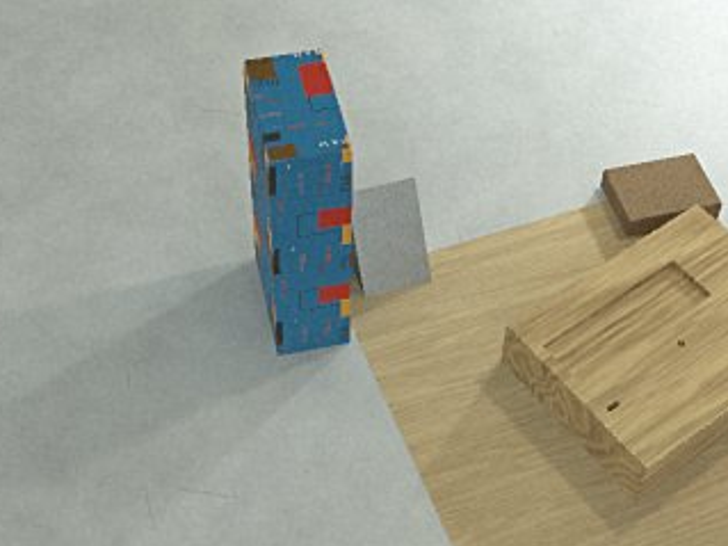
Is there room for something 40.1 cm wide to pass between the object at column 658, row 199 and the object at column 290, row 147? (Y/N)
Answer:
N
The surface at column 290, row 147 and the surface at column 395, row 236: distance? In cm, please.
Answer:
22.2
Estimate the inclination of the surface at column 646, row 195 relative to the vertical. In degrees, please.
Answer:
90
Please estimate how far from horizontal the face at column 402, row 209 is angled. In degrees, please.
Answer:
54
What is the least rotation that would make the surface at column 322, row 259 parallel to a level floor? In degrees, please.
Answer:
90
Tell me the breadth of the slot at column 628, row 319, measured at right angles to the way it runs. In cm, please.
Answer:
4.2
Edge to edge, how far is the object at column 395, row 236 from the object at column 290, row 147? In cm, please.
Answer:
1.7
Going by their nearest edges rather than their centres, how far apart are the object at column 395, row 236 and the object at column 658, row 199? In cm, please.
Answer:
17.5
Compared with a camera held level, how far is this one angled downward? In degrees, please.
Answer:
53
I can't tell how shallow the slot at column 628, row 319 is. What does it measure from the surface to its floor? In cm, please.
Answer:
0.7
